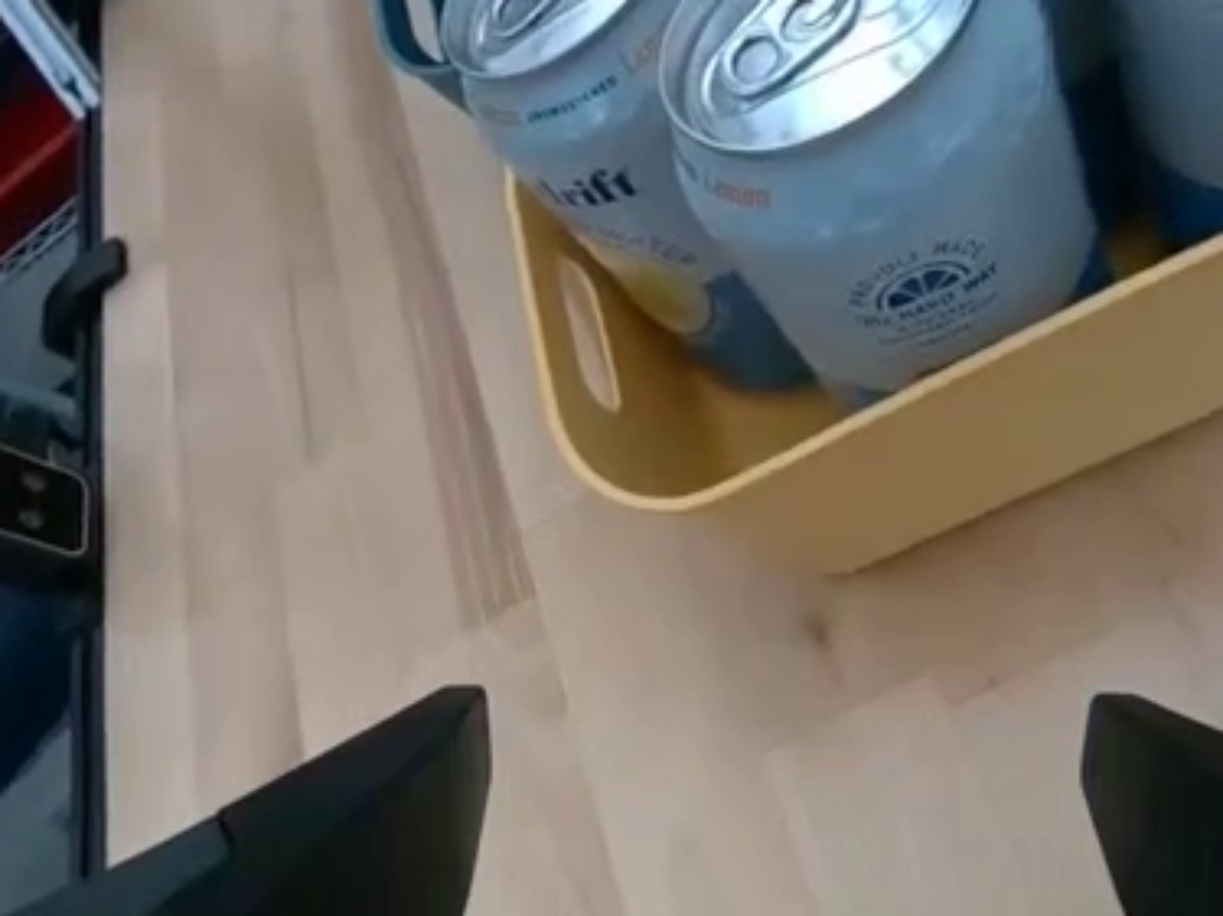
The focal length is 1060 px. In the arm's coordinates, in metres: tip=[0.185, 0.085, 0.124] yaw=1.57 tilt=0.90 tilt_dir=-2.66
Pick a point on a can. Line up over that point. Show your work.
Can: pixel (859, 73)
Where the gripper would land: (1073, 856)
Error right in the picture ≈ 0.009 m (measured parallel to the ground, though from here the point appears left of the landing spot)
Error up in the picture ≈ 0.100 m
Picture right, in the arm's axes = (cos(yaw), sin(yaw)) = (cos(1.57), sin(1.57)) = (0.001, 1.000)
Picture up, in the arm's axes = (-sin(yaw), cos(yaw)) = (-1.000, 0.001)
Move = error right × picture right + error up × picture up = 0.009 × (0.001, 1.000) + 0.100 × (-1.000, 0.001) = (-0.100, 0.009) m
New position = tip + move = (0.185, 0.085) + (-0.100, 0.009) = (0.085, 0.094) m
Length of the move = √((-0.100)² + 0.009²) = 0.100 m
Lined up to begin with (within 0.02 m)? 0.100 ≥ 0.02, so no
